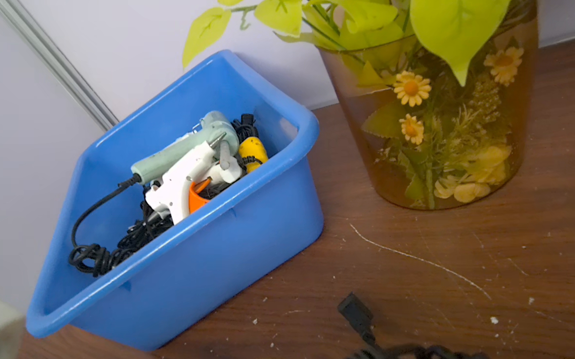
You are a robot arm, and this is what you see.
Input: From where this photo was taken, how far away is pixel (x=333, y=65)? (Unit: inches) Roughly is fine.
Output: 11 inches
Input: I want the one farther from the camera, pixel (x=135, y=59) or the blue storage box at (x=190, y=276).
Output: Pixel (x=135, y=59)
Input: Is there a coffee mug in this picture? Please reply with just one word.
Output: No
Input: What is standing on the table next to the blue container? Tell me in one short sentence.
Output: A see-through brownish pot with green leaves and small yellow flowers stands next to the blue container.
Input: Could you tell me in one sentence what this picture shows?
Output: A blue plastic bin holding corded tools and black cables sits on a brown wooden surface beside a translucent pot of leaves and flowers, with a black cable connector in front.
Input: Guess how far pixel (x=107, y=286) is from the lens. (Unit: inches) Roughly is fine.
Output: 10 inches
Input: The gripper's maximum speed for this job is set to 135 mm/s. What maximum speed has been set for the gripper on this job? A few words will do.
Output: 135 mm/s
